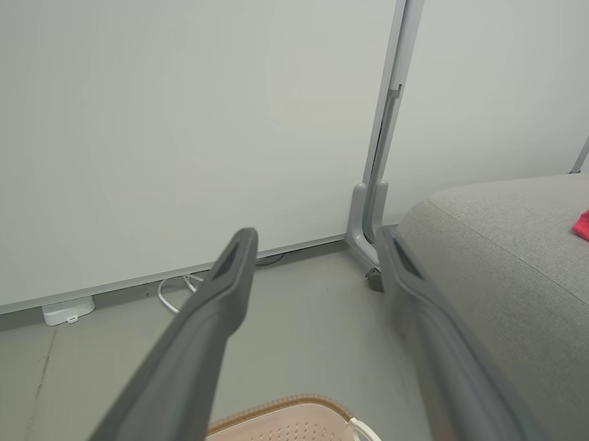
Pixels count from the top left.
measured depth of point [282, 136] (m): 0.704
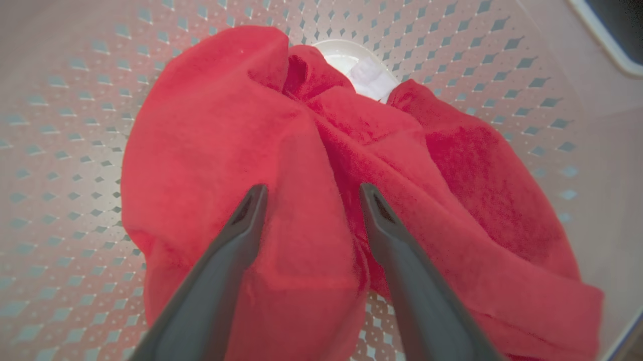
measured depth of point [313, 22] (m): 0.186
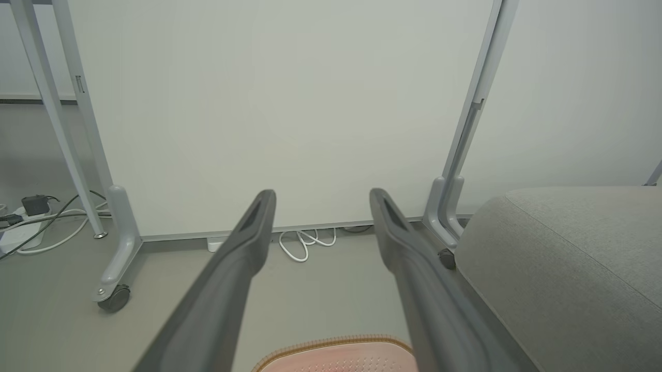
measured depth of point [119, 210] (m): 0.659
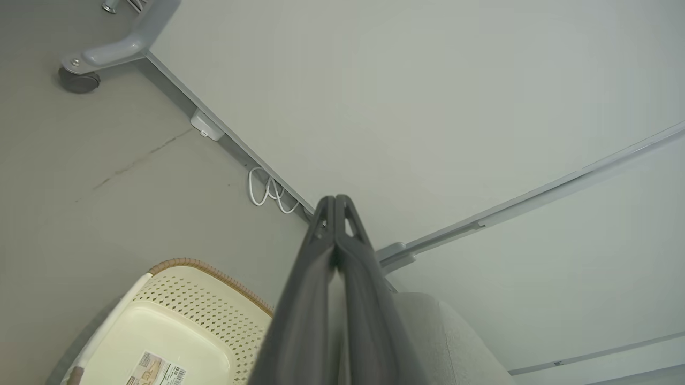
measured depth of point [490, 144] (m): 0.705
